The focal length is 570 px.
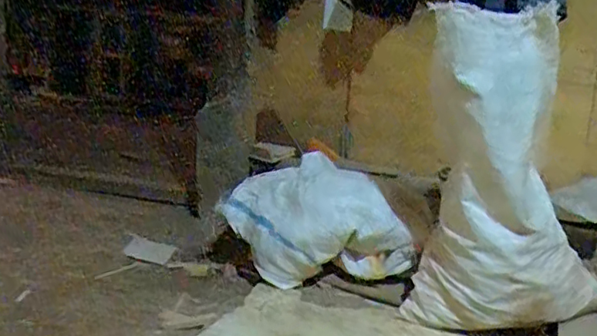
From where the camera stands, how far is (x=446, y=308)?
1367 mm

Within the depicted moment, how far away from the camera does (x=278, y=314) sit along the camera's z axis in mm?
1437

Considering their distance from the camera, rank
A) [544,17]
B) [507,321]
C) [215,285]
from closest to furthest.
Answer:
[544,17] → [507,321] → [215,285]

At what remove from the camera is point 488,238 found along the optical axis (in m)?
1.250

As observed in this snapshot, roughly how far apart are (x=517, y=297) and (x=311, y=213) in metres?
0.552

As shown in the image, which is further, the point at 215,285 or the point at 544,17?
the point at 215,285

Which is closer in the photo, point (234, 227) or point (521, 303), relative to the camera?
point (521, 303)

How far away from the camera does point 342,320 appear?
150.3cm

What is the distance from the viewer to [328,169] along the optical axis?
1.592m

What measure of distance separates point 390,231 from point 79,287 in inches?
36.26

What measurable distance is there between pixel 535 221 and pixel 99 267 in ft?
4.168

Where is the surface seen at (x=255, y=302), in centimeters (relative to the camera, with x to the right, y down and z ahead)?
(-10.9, 34.3, 145.6)

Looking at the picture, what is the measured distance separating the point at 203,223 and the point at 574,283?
1.060 meters

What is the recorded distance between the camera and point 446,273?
1332 millimetres

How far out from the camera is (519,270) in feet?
4.058

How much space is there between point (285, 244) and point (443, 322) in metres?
0.451

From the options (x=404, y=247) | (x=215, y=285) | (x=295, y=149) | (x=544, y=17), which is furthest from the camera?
(x=295, y=149)

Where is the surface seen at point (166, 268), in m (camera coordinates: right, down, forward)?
(-0.394, 0.301, 1.717)

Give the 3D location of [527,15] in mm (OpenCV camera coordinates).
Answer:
(477, -320, 1176)

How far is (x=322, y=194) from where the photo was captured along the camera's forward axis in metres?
1.520

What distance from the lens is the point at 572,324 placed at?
1.371m

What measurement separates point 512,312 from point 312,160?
720 millimetres
